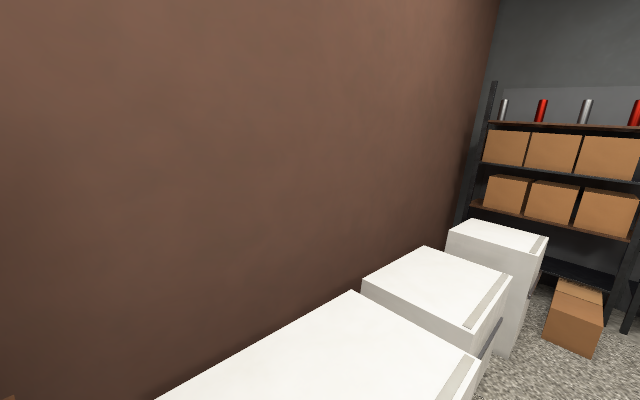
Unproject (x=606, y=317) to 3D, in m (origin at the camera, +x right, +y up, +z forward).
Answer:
(2.644, -1.085, 2.644)

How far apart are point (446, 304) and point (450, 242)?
3.063 ft

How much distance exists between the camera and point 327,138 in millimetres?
1773

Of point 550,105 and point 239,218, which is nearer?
point 239,218

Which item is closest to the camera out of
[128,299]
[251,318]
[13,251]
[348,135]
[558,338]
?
[13,251]

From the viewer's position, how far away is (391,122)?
7.417 feet

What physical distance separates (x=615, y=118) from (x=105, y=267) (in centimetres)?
424.0

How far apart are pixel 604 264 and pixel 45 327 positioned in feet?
14.502

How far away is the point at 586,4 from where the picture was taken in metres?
2.877

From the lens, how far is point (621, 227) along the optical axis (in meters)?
2.539

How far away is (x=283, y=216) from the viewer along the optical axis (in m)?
1.658

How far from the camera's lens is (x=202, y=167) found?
1.245 metres

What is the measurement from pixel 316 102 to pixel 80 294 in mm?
1372

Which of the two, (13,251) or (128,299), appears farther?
(128,299)

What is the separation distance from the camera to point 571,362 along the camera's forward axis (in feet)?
7.159

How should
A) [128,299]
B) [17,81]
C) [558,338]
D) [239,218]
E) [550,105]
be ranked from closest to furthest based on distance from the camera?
[17,81] < [128,299] < [239,218] < [558,338] < [550,105]

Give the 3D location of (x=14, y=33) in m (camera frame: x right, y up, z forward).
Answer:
(-0.833, 0.454, 0.781)

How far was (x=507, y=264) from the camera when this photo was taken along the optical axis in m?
2.069

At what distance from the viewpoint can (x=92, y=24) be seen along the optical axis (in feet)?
2.916

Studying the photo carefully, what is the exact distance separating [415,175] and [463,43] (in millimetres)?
1440

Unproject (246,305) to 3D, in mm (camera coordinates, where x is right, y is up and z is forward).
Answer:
(-413, -593, 1611)

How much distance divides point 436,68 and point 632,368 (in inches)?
111.57

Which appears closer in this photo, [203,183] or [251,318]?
[203,183]
